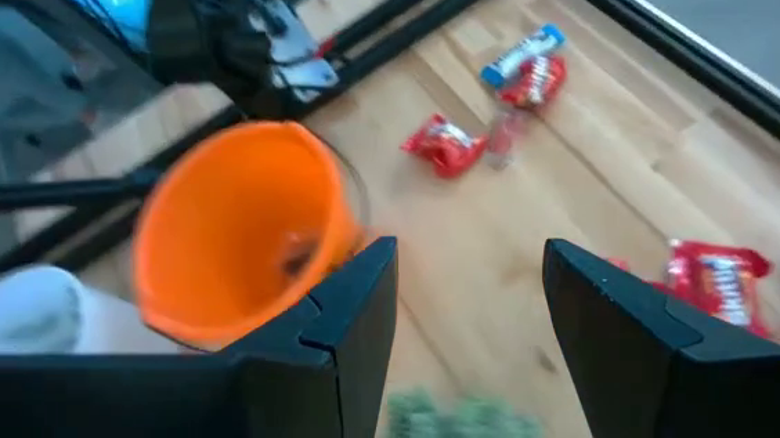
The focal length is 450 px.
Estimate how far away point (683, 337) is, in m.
0.062
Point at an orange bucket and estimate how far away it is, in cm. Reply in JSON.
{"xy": [246, 201], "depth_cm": 39.5}
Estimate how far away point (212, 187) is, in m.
0.373
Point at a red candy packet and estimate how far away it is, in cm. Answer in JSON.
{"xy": [440, 143], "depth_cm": 43.4}
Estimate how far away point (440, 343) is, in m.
0.381
